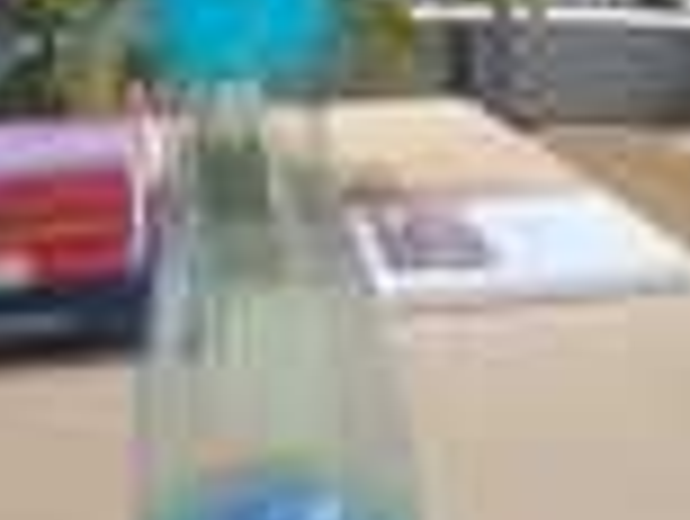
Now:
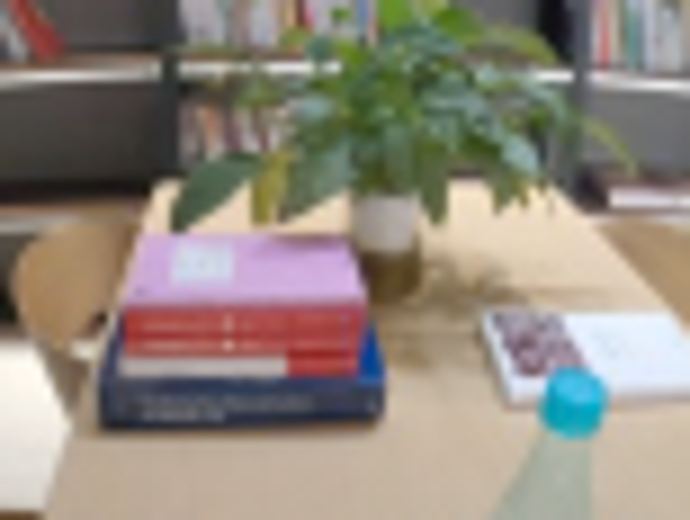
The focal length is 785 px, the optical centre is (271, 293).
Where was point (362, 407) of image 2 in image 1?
[136, 321]
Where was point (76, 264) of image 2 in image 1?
out of view
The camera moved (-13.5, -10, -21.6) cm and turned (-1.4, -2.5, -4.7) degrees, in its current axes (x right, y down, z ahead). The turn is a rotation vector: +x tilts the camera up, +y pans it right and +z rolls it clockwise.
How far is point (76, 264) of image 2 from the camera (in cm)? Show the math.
Same point in image 1: out of view, so can't triangulate
Depth ≈ 116.1 cm
